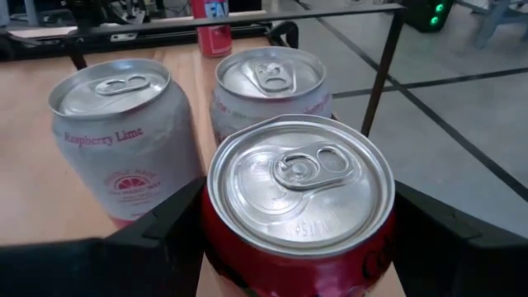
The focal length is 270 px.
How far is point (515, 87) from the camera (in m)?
1.946
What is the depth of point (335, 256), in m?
0.069
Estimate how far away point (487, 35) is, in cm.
239.4
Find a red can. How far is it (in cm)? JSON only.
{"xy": [301, 198], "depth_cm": 7.9}
